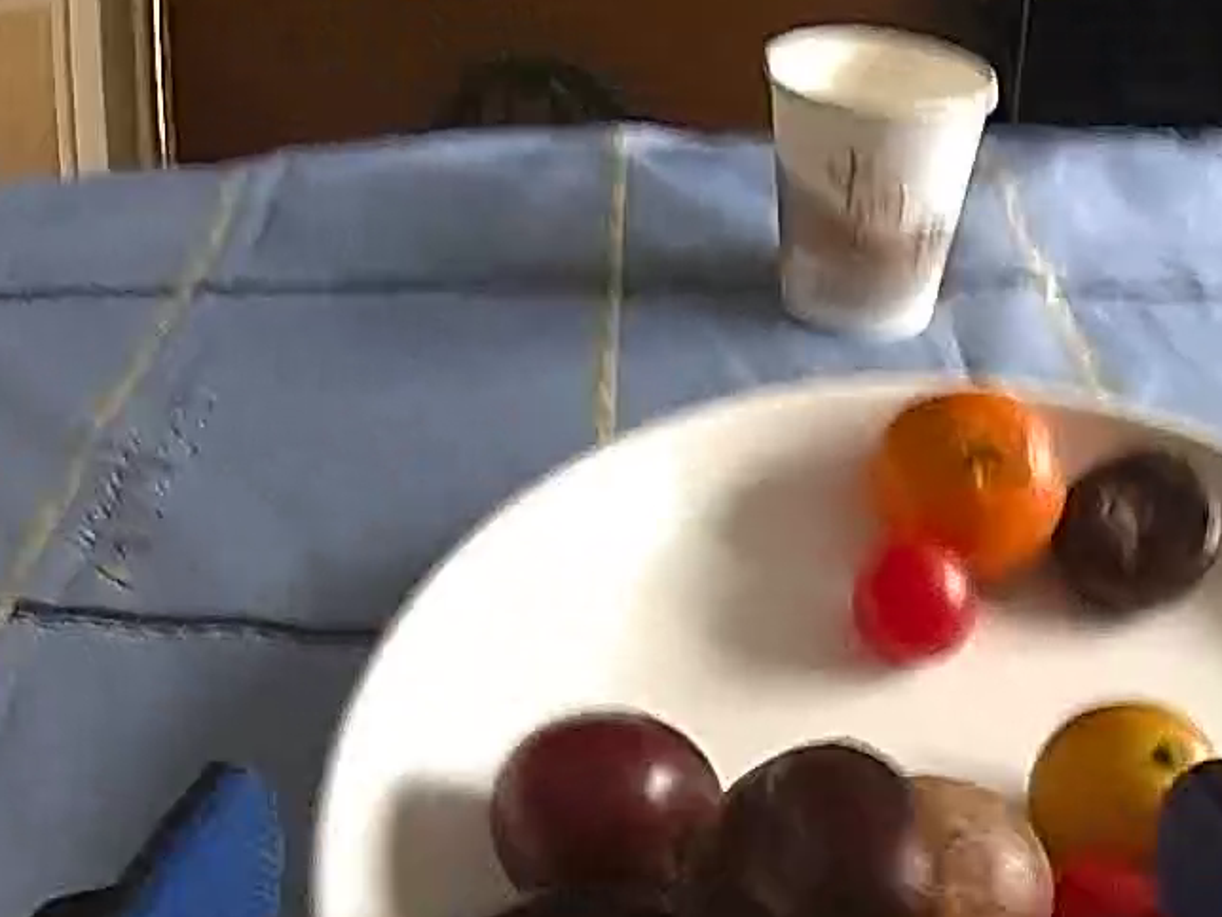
Cutting the print down the middle and keeping only the right piece, would you still have most of the paper cup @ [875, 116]?
1: yes 2: no
1
Turning the picture 90 degrees anticlockwise into portrait, which half would hold the paper cup, the bottom or top?
1: top 2: bottom
1
